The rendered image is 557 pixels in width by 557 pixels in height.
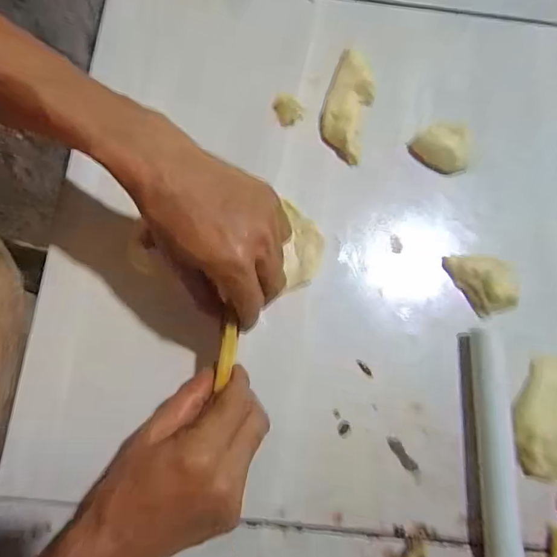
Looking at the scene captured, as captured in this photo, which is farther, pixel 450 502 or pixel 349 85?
pixel 349 85

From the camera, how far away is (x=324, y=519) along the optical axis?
319 mm

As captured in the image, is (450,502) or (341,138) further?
(341,138)

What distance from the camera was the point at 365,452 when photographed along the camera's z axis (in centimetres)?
33.5

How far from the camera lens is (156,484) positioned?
231mm

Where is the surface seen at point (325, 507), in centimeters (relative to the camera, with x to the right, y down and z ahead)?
(3.7, 18.0, 32.1)

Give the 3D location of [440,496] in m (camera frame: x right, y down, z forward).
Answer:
(0.129, 0.174, 0.325)

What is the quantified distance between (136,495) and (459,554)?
25.2 centimetres

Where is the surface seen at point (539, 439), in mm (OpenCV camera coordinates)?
(208, 128, 324)

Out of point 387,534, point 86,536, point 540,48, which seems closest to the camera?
point 86,536

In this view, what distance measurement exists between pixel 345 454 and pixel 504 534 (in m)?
0.14

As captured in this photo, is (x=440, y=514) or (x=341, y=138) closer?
(x=440, y=514)

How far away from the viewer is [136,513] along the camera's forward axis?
0.23 m

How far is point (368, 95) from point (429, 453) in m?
0.33

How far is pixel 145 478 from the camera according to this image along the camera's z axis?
0.23m

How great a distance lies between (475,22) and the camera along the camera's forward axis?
0.42 metres

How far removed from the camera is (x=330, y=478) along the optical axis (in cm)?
32.7

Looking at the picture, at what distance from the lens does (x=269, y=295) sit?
278mm

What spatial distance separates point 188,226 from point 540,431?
0.32 m

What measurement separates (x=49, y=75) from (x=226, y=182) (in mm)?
119

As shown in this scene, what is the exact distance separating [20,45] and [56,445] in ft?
0.85

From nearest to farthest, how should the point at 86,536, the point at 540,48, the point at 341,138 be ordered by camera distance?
the point at 86,536
the point at 341,138
the point at 540,48

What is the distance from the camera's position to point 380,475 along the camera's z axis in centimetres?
32.9
